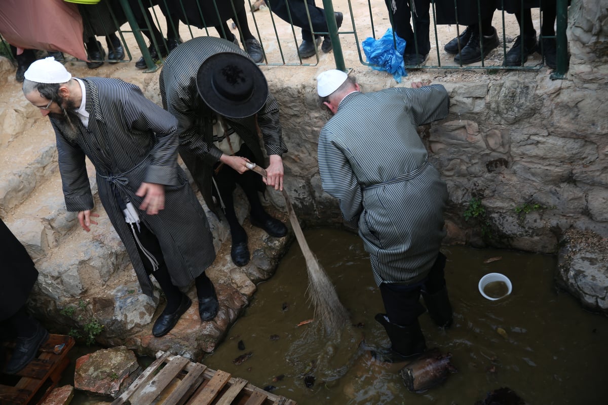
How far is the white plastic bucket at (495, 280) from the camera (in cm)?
370.5
